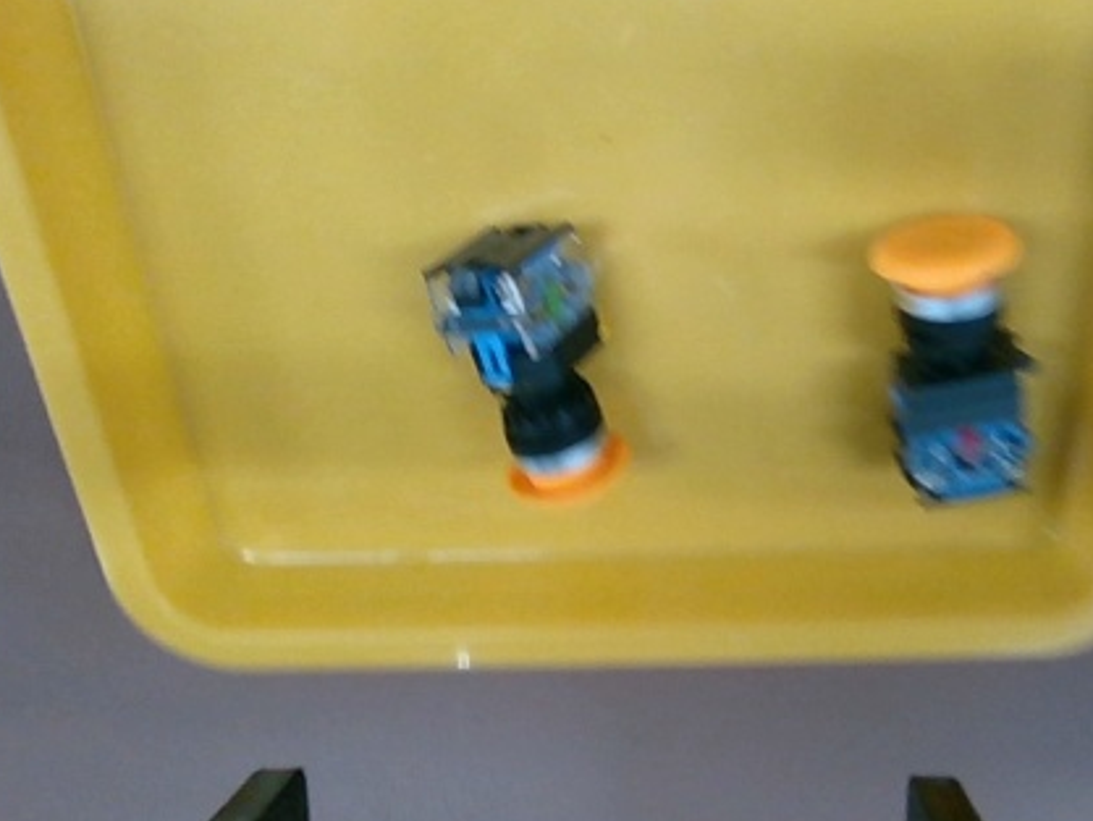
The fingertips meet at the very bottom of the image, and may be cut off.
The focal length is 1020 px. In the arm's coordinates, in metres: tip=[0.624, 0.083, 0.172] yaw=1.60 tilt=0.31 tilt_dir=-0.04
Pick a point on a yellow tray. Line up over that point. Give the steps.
Yellow tray: at (630, 32)
Spot straight below the gripper: (654, 390)
Offset right in the image ~ -0.004 m
Offset up in the image ~ 0.107 m
Image right, in the arm's axes = (cos(yaw), sin(yaw)) = (cos(1.60), sin(1.60)) = (-0.029, 1.000)
Image up, in the arm's axes = (-sin(yaw), cos(yaw)) = (-1.000, -0.029)
Move = offset right * image right + offset up * image up = -0.004 * (-0.029, 1.000) + 0.107 * (-1.000, -0.029) = (-0.107, -0.007) m
Goal = tip + move = (0.624, 0.083) + (-0.107, -0.007) = (0.517, 0.076) m
Distance to move = sqrt((-0.107)**2 + (-0.007)**2) = 0.107 m
Already lined up (within 0.02 m)? 0.107 >= 0.02, so no
